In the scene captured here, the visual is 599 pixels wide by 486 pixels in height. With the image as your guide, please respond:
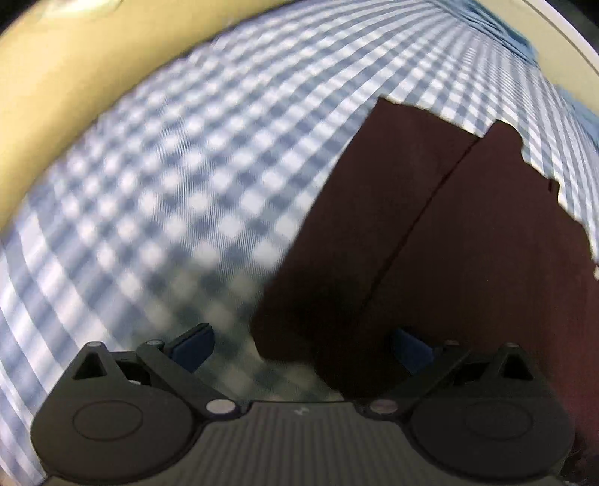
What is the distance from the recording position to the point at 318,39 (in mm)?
273

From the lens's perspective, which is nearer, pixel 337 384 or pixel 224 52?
pixel 337 384

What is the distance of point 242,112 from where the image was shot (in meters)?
0.21

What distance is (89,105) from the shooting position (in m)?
0.17

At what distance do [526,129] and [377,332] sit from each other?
0.44 meters

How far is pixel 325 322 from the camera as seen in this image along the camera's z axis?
15.9 cm

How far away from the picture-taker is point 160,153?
0.18m

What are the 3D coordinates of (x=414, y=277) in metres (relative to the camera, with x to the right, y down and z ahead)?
(0.071, 0.012, 0.168)

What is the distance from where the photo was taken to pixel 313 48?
262 mm

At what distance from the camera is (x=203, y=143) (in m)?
0.19

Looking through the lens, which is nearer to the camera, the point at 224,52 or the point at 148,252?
the point at 148,252

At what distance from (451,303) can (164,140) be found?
24.5cm

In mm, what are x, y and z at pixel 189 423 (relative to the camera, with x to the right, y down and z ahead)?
(-26, 37, 50)

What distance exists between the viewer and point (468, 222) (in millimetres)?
190

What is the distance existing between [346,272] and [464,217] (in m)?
0.11

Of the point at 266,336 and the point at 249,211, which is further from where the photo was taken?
the point at 249,211

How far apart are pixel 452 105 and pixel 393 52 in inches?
4.53

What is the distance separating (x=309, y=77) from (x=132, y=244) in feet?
0.74

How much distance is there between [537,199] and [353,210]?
0.24 m

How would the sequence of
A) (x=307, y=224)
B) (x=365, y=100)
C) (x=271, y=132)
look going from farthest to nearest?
(x=365, y=100) > (x=271, y=132) > (x=307, y=224)

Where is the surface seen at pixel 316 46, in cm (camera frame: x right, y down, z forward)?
(1.4, -25.6, 26.4)

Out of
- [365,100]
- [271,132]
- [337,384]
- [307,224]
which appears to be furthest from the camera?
[365,100]

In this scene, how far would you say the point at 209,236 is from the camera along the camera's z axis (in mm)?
170
